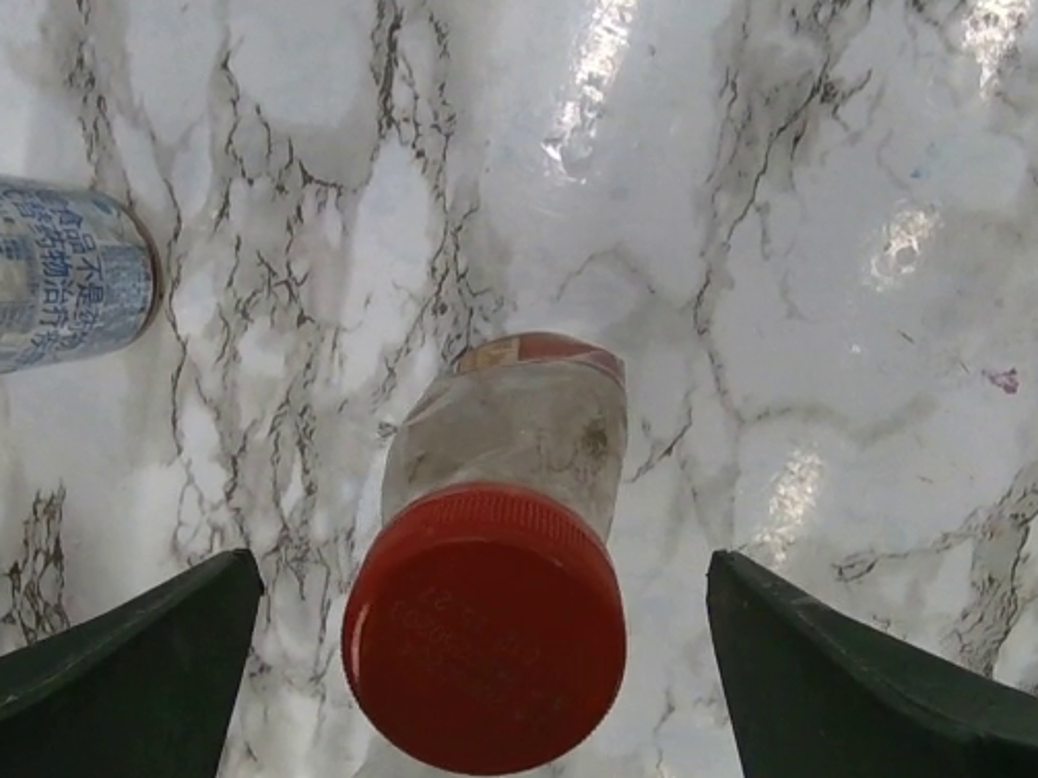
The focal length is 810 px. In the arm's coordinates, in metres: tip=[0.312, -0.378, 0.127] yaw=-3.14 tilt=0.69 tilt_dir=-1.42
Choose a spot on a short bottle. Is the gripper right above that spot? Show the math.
Short bottle: pixel (519, 428)
Spot straight below the gripper: (478, 569)
Offset right in the picture ≈ 0.007 m
Offset up in the picture ≈ 0.025 m
Picture right, in the arm's axes = (cos(yaw), sin(yaw)) = (cos(-3.14), sin(-3.14)) = (-1.000, -0.002)
Picture up, in the arm's axes = (-sin(yaw), cos(yaw)) = (0.002, -1.000)
Move = offset right × picture right + offset up × picture up = 0.007 × (-1.000, -0.002) + 0.025 × (0.002, -1.000) = (-0.007, -0.025) m
Goal = tip + move = (0.312, -0.378) + (-0.007, -0.025) = (0.305, -0.403) m
Length of the move = √((-0.007)² + (-0.025)²) = 0.026 m
Lined up (within 0.02 m)? 0.026 ≥ 0.02, so no
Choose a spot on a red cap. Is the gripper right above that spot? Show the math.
Red cap: pixel (483, 628)
Spot straight below the gripper: (478, 569)
Offset right in the picture ≈ 0.007 m
Offset up in the picture ≈ 0.005 m, after correcting for the viewing angle (in raw pixels, the point is below the landing spot)
Picture right, in the arm's axes = (cos(yaw), sin(yaw)) = (cos(-3.14), sin(-3.14)) = (-1.000, -0.002)
Picture up, in the arm's axes = (-sin(yaw), cos(yaw)) = (0.002, -1.000)
Move = offset right × picture right + offset up × picture up = 0.007 × (-1.000, -0.002) + 0.005 × (0.002, -1.000) = (-0.007, -0.005) m
Goal = tip + move = (0.312, -0.378) + (-0.007, -0.005) = (0.305, -0.383) m
Length of the move = √((-0.007)² + (-0.005)²) = 0.009 m
Lined up (within 0.02 m)? 0.009 < 0.02, so yes
